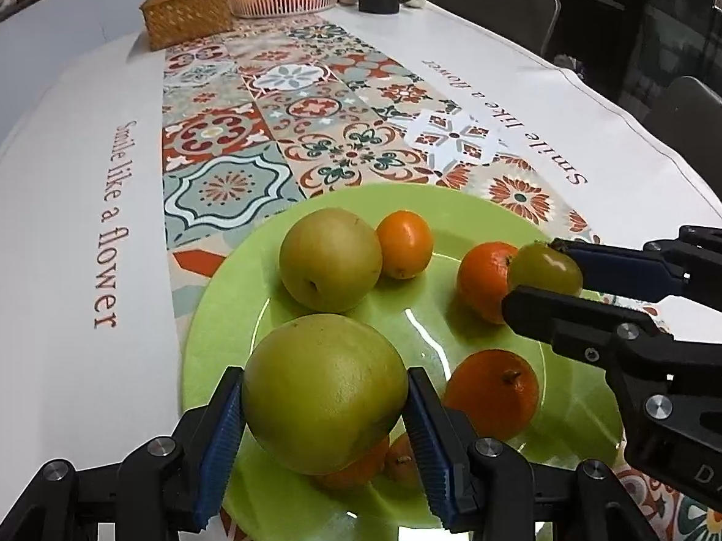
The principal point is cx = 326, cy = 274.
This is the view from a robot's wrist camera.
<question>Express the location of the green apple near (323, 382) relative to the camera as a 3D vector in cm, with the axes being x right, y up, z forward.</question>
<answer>[0.0, -2.5, 8.9]</answer>
